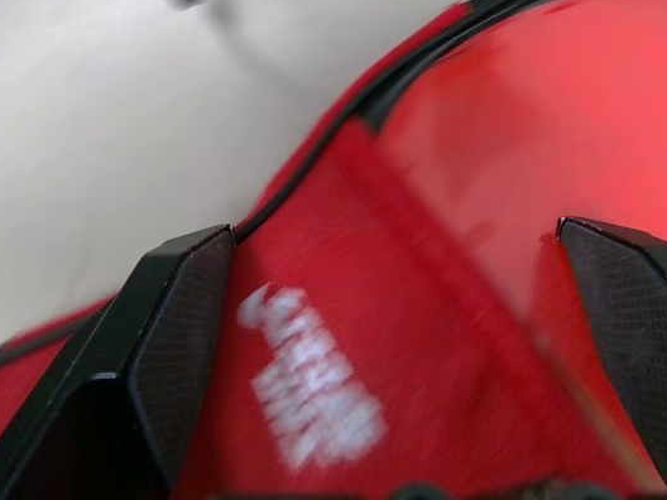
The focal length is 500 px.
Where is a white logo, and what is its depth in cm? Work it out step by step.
Pixel: (325, 418)
Edge pixels: (256, 396), (344, 357)
Size in the image = √((344 − 256)² + (396 − 357)²) = 96 px
Physical size ≈ 1.7 cm
Distance from the camera = focal length × physical size ÷ size in the image = 500 × 1.7 ÷ 96 = 8.9 cm
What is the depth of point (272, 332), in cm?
9.5
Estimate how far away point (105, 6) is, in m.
0.16
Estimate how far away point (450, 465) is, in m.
0.08
